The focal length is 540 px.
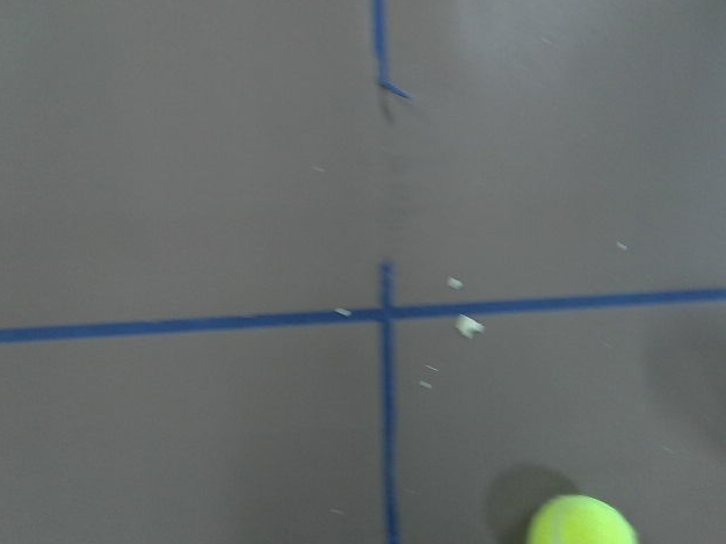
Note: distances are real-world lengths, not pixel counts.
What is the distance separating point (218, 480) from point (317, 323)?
0.431 feet

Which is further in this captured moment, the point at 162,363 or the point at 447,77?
the point at 447,77

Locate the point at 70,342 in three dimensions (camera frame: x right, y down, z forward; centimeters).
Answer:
(-20.7, 5.0, 38.1)

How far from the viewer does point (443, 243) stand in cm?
40.6

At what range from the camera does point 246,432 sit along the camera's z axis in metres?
0.386

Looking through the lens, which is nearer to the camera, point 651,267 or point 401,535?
point 401,535

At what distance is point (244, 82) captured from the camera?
399 millimetres

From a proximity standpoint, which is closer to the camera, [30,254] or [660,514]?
[30,254]

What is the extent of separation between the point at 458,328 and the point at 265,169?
0.611ft

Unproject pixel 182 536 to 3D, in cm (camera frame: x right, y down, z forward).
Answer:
(-12.7, 18.6, 37.7)

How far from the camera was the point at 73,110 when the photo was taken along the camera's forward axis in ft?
1.278

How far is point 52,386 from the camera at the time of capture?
1.240 feet

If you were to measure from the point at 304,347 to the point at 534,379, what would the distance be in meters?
0.175

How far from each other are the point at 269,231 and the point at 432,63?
0.587 ft

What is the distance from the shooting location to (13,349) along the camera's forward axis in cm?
37.7

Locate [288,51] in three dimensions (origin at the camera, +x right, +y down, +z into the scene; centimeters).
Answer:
(-5.6, -16.5, 40.4)

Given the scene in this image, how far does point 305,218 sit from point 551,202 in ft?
0.621

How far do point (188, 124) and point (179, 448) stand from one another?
23.3 cm

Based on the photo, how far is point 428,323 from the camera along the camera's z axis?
402 millimetres

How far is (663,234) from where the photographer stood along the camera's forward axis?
42.3 centimetres

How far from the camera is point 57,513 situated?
14.68 inches
